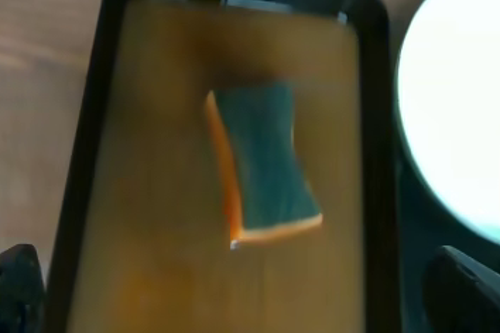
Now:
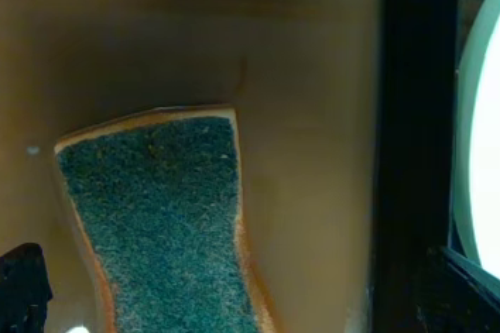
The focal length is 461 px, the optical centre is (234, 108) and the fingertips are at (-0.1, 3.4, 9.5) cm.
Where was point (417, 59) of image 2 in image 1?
[375, 69]
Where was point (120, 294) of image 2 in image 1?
[239, 156]
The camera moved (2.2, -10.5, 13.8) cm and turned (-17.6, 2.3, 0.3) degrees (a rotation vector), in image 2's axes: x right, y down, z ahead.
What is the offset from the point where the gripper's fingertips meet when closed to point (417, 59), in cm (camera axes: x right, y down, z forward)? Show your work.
Match in image 1: (375, 69)
Lens distortion: small
Without the rotation = (375, 69) rotated by (17.6, -2.3, -0.3) degrees = (364, -82)
Disparity in y = -82 - 59 = -141 px
Pixels from centre = -82 - 108 = -190 px
Depth = (focal length × move down - pixels from centre × move ahead) / disparity = (461 × (-10.5) - (-190) × 13.8) / (-141) = (-4840.5 - (-2622)) / (-141) = -2218.5 / (-141) = 15.7 cm
Right of the camera = (x - centre x) × depth / focal length = (417 - 234) × 15.7 / 461 = 6.2 cm
Down from the camera = (y - centre y) × depth / focal length = (59 - 108) × 15.7 / 461 = -1.7 cm
Offset = (right, down, depth) - fingertips = (6.2, -1.7, 15.7) - (-0.1, 3.4, 9.5) = (6.3, -5.1, 6.2) cm
Between the fingers? no
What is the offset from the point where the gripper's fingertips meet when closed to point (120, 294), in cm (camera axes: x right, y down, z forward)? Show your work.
Match in image 1: (239, 156)
Lens distortion: small
Without the rotation = (239, 156) rotated by (17.6, -2.3, -0.3) degrees = (220, 13)
Disparity in y = 13 - 294 = -281 px
Pixels from centre = 13 - 108 = -95 px
Depth = (focal length × move down - pixels from centre × move ahead) / disparity = (461 × (-10.5) - (-95) × 13.8) / (-281) = (-4840.5 - (-1311)) / (-281) = -3529.5 / (-281) = 12.6 cm
Right of the camera = (x - centre x) × depth / focal length = (120 - 234) × 12.6 / 461 = -3.1 cm
Down from the camera = (y - centre y) × depth / focal length = (294 - 108) × 12.6 / 461 = 5.1 cm
Offset = (right, down, depth) - fingertips = (-3.1, 5.1, 12.6) - (-0.1, 3.4, 9.5) = (-3.0, 1.7, 3.1) cm
Between the fingers? no
